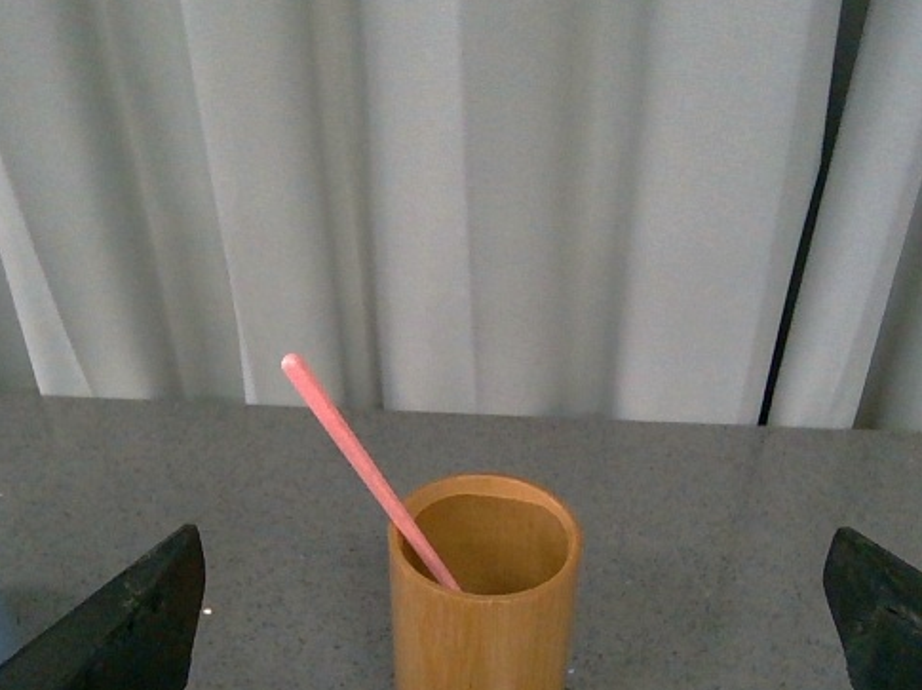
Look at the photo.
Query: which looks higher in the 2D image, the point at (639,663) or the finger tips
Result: The finger tips.
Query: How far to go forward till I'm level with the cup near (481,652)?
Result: Roughly 13.2 centimeters.
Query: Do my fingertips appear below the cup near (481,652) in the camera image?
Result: No.
